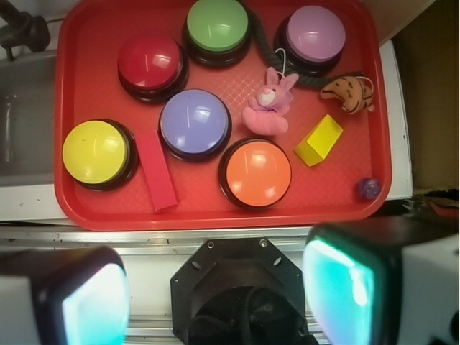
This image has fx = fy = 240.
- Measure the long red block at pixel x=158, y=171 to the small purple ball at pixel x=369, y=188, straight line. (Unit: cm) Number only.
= 25.4
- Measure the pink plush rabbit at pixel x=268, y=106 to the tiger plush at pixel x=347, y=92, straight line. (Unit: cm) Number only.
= 9.1
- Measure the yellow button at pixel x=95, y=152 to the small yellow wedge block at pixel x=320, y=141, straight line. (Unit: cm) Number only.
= 26.0
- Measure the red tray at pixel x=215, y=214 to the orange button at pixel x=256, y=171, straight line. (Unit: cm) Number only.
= 7.3
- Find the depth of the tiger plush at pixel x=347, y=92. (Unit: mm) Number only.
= 260
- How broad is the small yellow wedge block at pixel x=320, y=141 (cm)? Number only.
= 3.2
